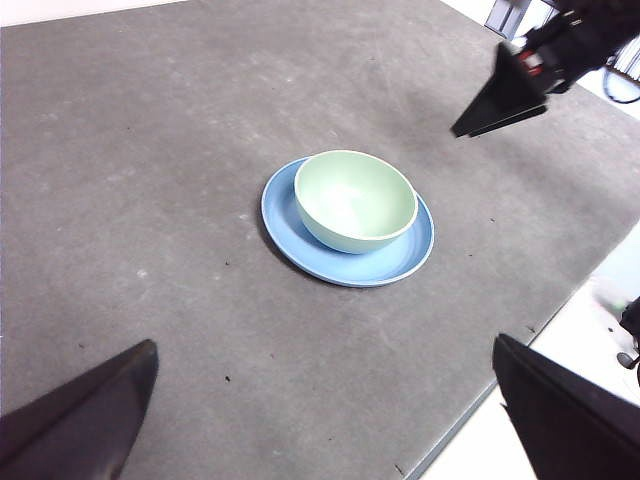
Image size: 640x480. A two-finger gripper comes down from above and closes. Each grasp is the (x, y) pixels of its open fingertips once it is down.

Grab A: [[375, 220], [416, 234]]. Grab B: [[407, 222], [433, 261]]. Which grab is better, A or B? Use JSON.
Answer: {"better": "A", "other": "finger_hits_object"}

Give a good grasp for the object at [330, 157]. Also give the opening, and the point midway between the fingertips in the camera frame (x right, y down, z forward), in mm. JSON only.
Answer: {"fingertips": [[365, 231], [389, 272]], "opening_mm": 57, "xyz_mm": [53, 11, 484]}

